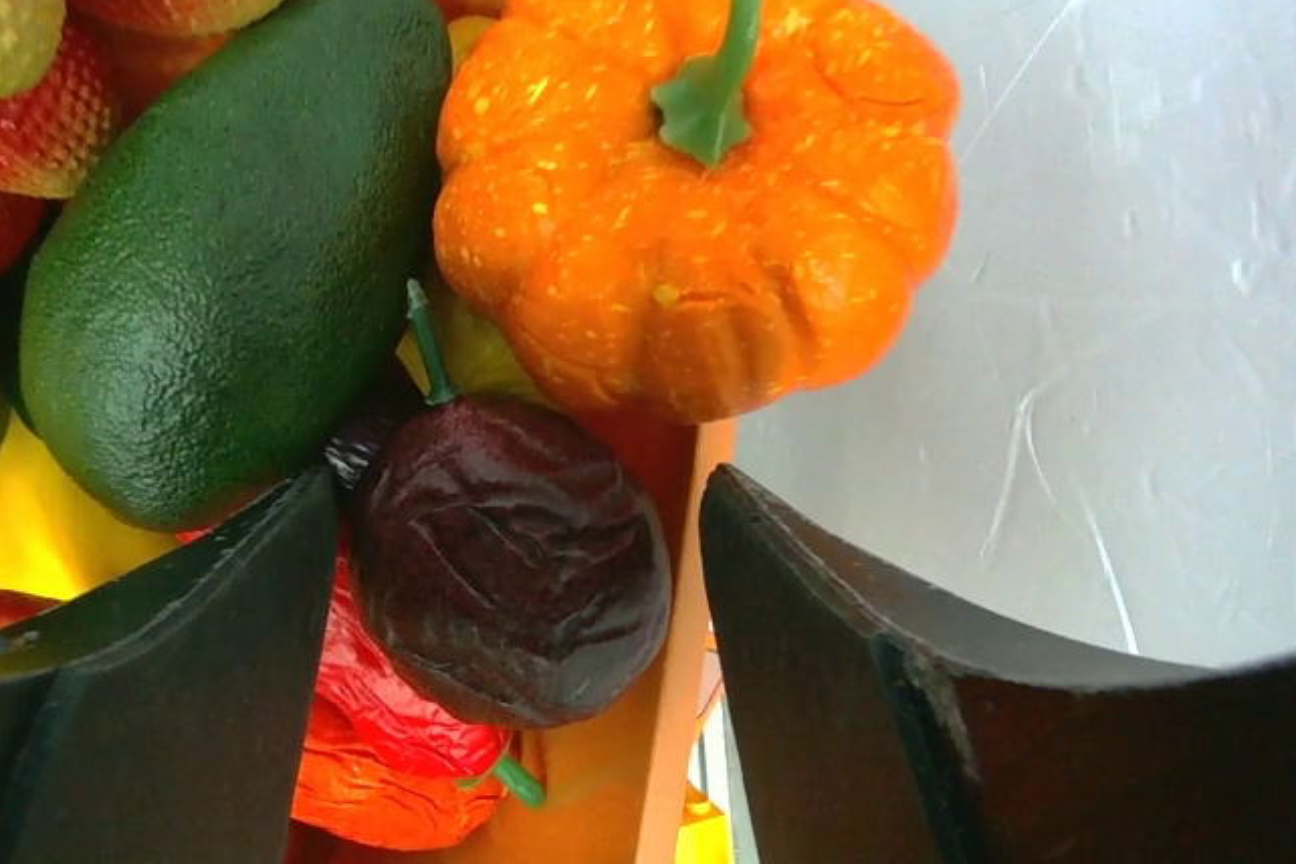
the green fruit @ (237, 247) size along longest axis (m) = 0.098
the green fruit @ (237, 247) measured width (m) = 0.051
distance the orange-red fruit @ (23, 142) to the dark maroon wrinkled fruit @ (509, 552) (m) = 0.096
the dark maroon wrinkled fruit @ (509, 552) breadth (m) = 0.056
